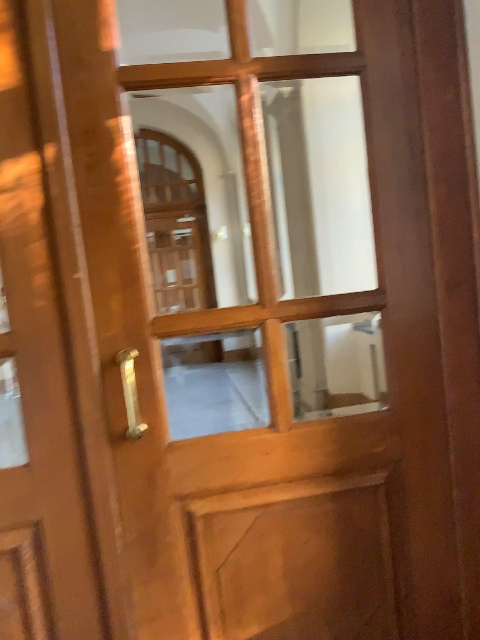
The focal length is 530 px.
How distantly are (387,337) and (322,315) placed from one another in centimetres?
21

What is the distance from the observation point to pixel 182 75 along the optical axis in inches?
58.9

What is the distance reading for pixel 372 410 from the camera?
164cm

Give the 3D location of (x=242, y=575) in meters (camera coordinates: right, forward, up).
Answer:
(0.01, 1.62, -0.80)

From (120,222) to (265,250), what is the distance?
0.42 metres

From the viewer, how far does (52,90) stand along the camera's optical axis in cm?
141

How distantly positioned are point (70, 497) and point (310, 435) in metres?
0.72

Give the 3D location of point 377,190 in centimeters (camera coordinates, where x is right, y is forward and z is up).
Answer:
(42, 160, 37)

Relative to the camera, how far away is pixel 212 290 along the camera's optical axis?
1.59 m

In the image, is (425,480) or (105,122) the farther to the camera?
(425,480)

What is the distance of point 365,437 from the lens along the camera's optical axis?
163cm

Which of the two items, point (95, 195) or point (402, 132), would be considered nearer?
point (95, 195)

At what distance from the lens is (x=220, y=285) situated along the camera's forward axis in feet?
7.53

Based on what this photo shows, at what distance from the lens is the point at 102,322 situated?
1.50 metres

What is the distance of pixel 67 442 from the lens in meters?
1.49

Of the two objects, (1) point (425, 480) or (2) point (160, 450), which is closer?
(2) point (160, 450)

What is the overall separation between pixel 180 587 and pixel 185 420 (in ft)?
1.66

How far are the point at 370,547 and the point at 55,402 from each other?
1.06 m

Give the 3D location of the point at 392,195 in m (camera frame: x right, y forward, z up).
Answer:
(0.46, 1.60, 0.35)

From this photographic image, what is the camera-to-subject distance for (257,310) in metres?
1.57

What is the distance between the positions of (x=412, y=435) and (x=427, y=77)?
1079mm
